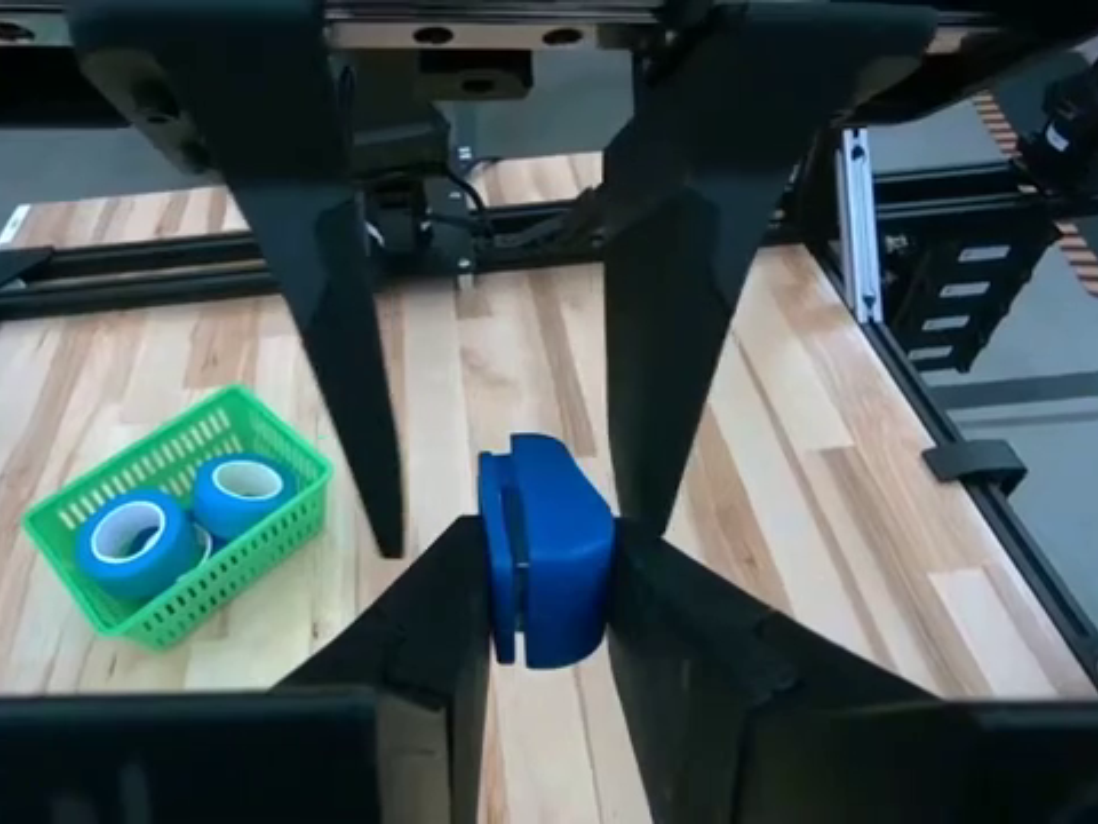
- the green basket near 174,532 depth from viewpoint: 42.7 centimeters.
- the smaller blue stapler near 540,550 depth from viewpoint: 8.9 centimeters.
- object width the smaller blue stapler near 540,550: 1.6 centimeters.
